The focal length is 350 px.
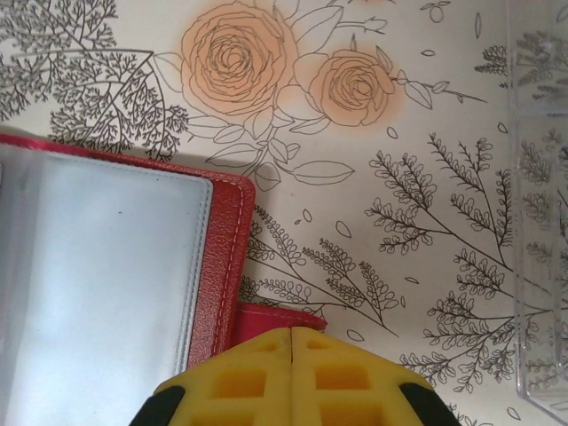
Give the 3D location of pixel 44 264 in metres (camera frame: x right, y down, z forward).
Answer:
(-0.082, 0.018, 0.116)

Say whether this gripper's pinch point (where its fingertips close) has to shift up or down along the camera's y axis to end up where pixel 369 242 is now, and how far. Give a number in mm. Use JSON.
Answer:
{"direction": "up", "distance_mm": 25}

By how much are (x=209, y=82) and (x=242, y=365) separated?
9.2cm

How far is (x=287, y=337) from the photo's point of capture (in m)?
0.083

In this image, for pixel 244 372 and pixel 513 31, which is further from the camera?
pixel 513 31

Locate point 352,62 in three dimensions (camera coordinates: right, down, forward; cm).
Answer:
(2.3, -5.1, 11.8)

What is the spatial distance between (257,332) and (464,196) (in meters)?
0.084

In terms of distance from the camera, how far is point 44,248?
11.6 cm

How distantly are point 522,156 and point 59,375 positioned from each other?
0.176 m

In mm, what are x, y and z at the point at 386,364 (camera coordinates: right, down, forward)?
(20, 31, 70)

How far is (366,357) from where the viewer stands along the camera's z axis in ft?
0.238

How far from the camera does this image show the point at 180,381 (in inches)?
2.58

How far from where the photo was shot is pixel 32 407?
11.9 centimetres

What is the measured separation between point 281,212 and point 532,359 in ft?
0.328

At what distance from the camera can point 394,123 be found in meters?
0.118

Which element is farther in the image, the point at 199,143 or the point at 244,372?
the point at 199,143

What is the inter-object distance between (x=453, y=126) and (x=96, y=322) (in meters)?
0.138

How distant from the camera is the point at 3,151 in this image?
118 millimetres

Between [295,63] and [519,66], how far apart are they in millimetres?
77

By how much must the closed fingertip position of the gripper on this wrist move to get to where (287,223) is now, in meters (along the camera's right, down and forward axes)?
(-0.001, -0.032, 0.026)

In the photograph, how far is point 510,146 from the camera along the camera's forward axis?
0.117 m

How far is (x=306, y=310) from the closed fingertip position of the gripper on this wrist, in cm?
2.7

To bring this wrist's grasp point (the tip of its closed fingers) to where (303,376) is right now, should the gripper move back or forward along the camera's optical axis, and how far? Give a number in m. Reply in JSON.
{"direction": "back", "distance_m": 0.027}

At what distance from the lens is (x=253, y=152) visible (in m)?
0.119
